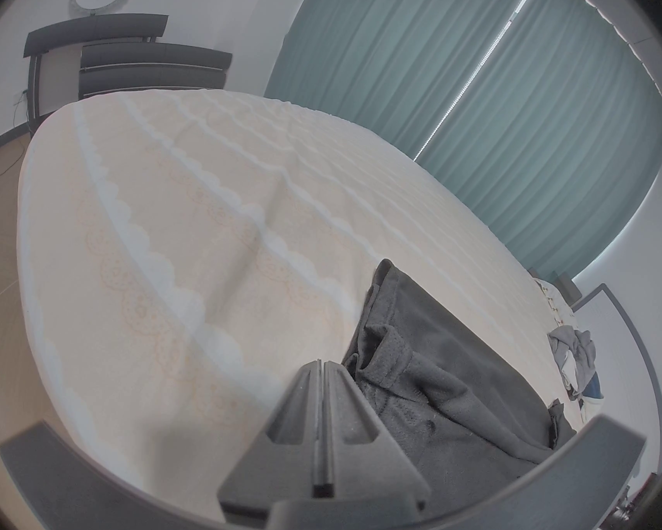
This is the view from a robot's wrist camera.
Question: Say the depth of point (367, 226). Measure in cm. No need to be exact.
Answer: 23cm or so.

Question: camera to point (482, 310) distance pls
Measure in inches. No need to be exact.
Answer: It's about 10in away.

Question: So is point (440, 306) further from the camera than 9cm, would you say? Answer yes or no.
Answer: yes

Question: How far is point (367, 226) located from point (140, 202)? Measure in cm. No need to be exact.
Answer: It's about 21cm.

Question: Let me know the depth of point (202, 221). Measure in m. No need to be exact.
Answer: Close to 0.12m.

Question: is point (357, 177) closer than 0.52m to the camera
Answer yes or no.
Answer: yes

